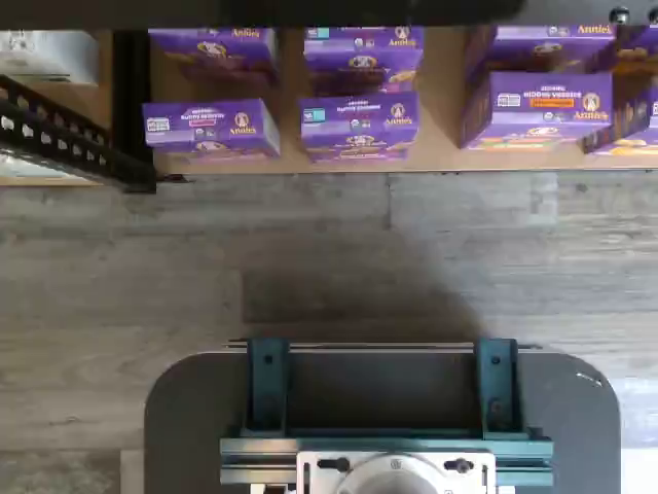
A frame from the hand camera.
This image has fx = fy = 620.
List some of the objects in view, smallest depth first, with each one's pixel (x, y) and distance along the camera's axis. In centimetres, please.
purple Annie's box: [509, 110]; 72.7 cm
purple Annie's box: [374, 126]; 73.0 cm
purple Annie's box: [244, 128]; 73.1 cm
purple Annie's box: [539, 48]; 76.0 cm
purple Annie's box: [340, 61]; 76.7 cm
white box: [25, 56]; 77.0 cm
purple Annie's box: [633, 131]; 77.2 cm
purple Annie's box: [249, 54]; 80.1 cm

